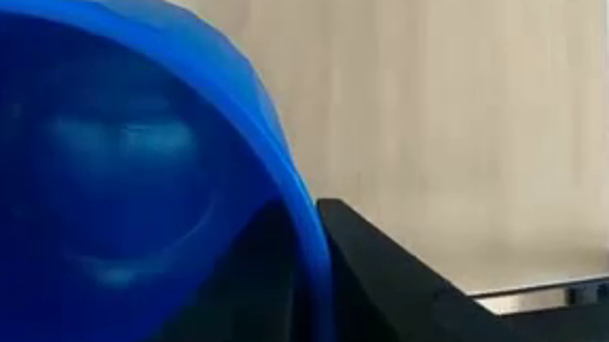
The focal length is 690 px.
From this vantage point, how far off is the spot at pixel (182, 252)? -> approximately 14.4 centimeters
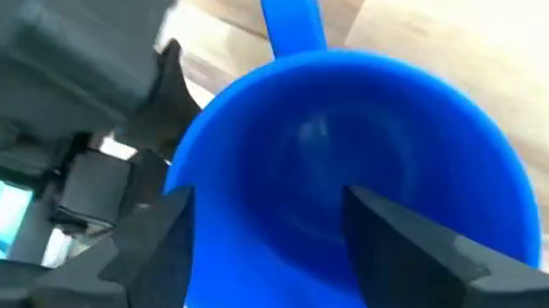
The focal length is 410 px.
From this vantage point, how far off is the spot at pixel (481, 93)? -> approximately 19.2 centimeters
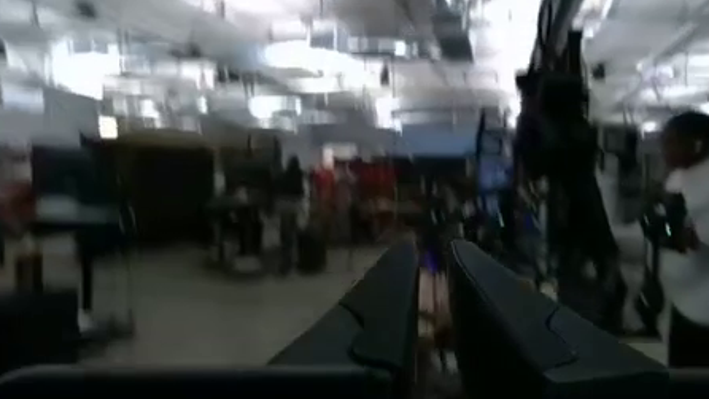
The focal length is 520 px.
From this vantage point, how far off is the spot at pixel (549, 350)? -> approximately 6.2 centimeters
